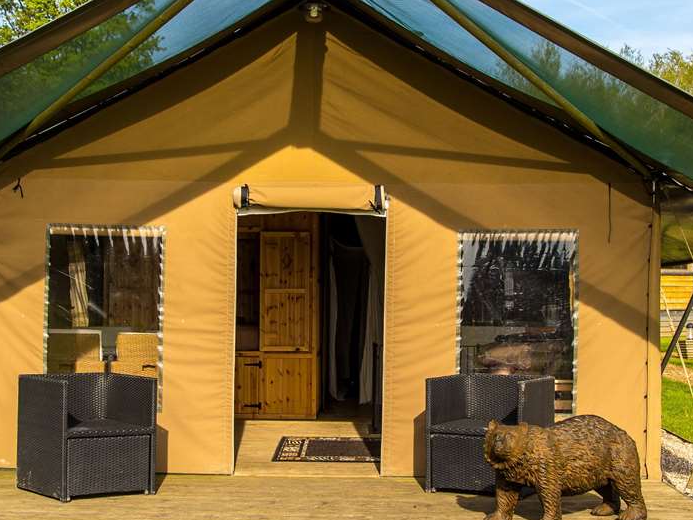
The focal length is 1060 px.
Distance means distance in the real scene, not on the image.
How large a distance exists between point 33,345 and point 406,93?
307 centimetres

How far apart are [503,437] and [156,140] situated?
3084mm

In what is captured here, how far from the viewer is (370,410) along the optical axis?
10133mm

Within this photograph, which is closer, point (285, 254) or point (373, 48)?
point (373, 48)

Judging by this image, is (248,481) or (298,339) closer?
(248,481)

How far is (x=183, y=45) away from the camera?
6.44 m

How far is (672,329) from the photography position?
78.1 feet

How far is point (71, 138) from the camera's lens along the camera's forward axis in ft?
23.4

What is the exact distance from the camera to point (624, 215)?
7.20 m

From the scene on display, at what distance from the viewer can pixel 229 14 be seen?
632cm

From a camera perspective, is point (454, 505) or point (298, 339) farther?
point (298, 339)

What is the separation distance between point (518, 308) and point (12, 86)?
11.9ft

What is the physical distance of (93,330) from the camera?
7.21 metres

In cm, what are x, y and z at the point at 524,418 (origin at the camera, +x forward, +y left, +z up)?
(661, -109, -97)

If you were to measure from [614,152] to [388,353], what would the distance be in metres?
2.02

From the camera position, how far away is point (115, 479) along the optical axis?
21.1ft

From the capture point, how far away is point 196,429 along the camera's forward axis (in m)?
7.17

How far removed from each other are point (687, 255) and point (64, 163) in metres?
5.47

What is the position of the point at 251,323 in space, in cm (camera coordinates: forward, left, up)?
(1016, 92, -60)

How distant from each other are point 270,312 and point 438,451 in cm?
362

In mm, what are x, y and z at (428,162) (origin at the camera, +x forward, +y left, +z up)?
(7200, -554, 668)
